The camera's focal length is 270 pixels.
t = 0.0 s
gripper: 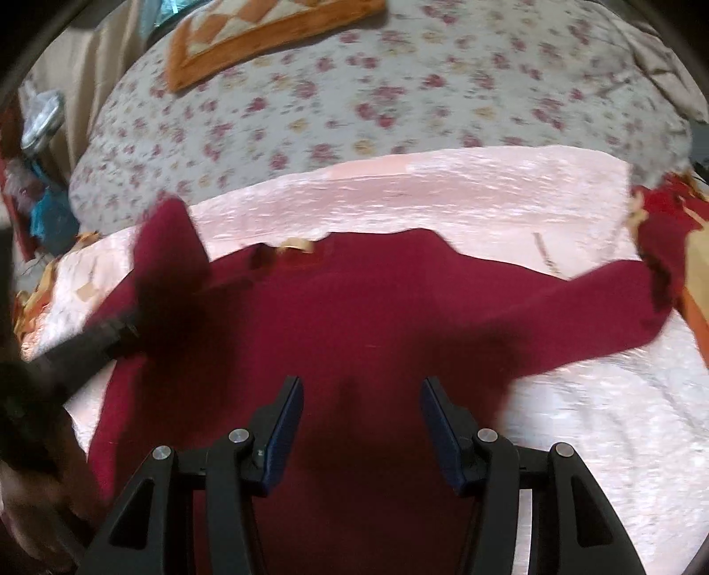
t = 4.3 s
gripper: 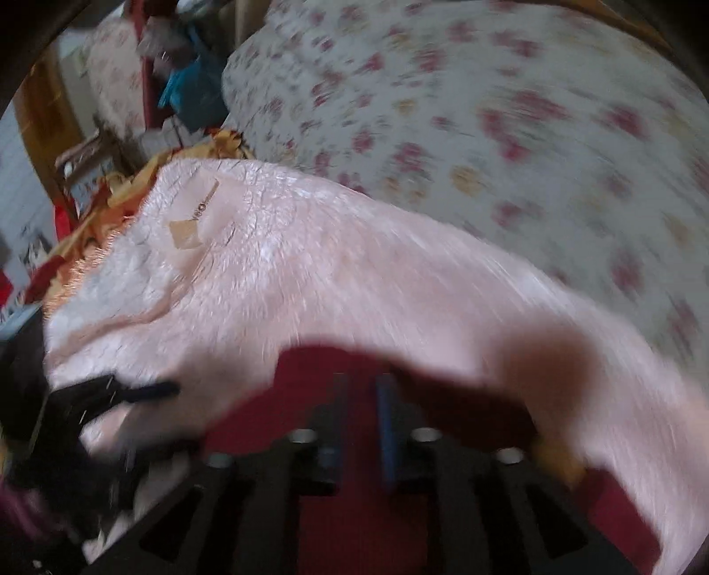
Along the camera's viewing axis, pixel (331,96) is 245 mm out.
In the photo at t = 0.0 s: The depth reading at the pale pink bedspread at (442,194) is 278 mm.
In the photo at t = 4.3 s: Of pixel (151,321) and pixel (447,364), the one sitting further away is pixel (151,321).
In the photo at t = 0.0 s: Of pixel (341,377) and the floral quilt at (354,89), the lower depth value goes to pixel (341,377).
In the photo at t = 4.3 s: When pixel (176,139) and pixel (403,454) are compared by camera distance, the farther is pixel (176,139).
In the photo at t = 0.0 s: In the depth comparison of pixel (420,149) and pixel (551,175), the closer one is pixel (551,175).
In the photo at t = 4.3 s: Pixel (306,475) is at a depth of 72 mm.
